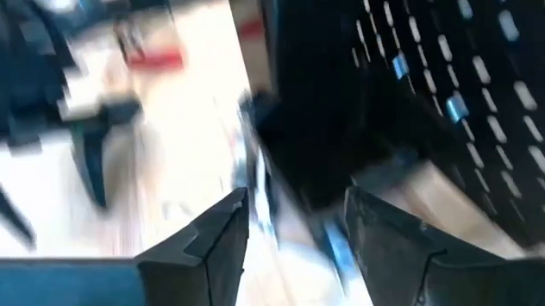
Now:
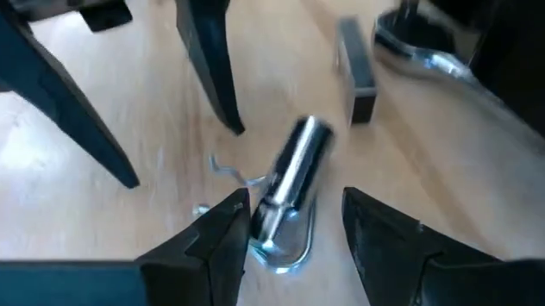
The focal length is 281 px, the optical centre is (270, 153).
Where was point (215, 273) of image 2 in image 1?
on the gripper
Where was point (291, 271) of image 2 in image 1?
hidden
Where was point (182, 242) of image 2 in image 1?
on the gripper
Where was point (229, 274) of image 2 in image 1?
on the gripper
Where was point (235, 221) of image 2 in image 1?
on the gripper
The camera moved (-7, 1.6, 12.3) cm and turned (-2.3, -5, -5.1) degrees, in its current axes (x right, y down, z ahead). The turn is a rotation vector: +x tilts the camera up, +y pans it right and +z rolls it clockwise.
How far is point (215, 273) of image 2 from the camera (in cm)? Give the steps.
Same point in image 1: it moves with the camera, so can't triangulate
Depth by eye ≈ 6.2 cm
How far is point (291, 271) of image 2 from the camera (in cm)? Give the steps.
Same point in image 1: hidden, so can't triangulate
Depth by eye ≈ 11.1 cm
